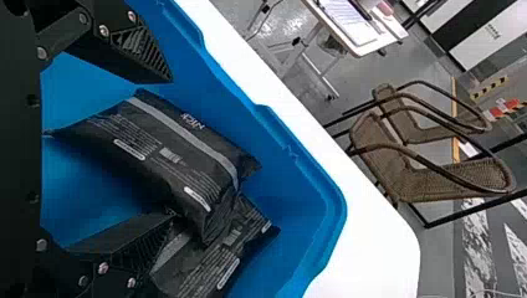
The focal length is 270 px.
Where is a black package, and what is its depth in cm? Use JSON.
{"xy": [148, 139], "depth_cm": 19.7}
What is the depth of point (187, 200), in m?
0.182
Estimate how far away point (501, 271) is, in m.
2.358
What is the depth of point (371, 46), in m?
1.081
